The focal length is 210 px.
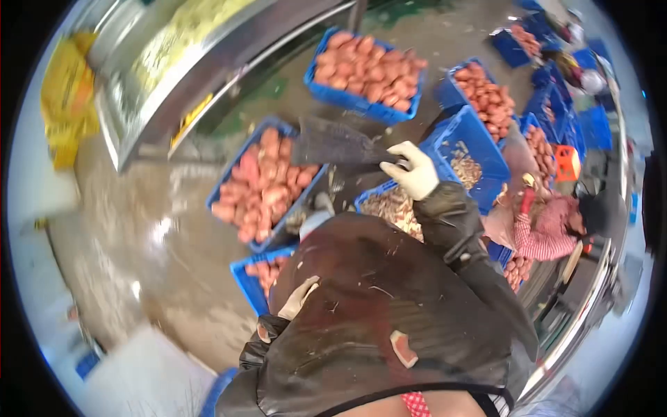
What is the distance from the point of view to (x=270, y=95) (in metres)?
1.163

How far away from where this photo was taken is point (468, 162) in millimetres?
1285

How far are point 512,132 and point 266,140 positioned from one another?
148.1 centimetres

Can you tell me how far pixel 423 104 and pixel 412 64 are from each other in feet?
1.345

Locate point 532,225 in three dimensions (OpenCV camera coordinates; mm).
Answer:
(1101, 119, 791)

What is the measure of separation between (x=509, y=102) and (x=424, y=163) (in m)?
1.303

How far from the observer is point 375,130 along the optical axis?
1.251 m

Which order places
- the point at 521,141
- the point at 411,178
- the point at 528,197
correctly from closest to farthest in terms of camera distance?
1. the point at 411,178
2. the point at 528,197
3. the point at 521,141

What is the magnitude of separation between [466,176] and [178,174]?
2004 mm

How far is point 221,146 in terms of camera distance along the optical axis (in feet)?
3.955

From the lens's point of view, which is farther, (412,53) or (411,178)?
(412,53)

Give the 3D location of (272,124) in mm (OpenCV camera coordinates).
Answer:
(-289, -372, 906)

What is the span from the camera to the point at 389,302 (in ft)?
0.828

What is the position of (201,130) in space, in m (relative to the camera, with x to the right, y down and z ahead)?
(-0.896, -0.498, 1.161)

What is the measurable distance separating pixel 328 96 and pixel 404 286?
103.2 cm

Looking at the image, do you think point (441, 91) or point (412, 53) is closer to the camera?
point (412, 53)

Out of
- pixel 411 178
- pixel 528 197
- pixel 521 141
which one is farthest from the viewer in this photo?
pixel 521 141

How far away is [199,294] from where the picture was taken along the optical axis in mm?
1346

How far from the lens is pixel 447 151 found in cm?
123.6

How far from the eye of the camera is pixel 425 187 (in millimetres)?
341

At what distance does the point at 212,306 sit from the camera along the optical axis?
131.0 centimetres

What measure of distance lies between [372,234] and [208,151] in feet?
3.926

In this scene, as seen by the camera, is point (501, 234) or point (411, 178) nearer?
point (411, 178)
